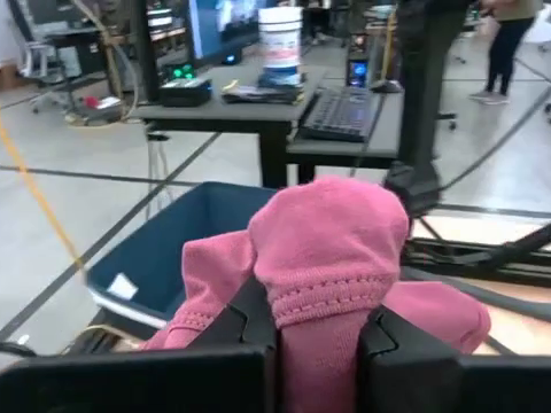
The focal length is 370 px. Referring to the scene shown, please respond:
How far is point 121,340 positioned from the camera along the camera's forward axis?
496 millimetres

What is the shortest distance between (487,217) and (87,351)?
8.001 ft

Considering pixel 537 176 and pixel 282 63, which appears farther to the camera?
pixel 537 176

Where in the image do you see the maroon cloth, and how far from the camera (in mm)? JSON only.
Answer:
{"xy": [333, 270], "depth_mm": 72}

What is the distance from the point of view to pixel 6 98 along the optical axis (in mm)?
4791

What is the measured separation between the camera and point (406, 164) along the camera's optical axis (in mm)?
537

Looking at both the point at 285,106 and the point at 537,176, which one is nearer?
the point at 285,106

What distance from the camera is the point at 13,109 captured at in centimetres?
488.5

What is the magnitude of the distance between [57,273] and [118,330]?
178.6cm

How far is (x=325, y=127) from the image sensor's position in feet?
3.054

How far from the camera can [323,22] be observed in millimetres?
4403

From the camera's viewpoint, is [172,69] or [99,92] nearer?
[172,69]

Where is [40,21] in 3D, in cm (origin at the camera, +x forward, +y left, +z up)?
(379.7, 246.9, 195.1)

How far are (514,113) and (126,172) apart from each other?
382.5 cm

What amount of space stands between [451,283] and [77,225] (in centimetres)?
235.9

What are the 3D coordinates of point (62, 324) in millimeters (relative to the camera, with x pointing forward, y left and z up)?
(1627, 963, -531)

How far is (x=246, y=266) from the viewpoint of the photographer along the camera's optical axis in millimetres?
99

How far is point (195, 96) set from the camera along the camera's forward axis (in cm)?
98.5
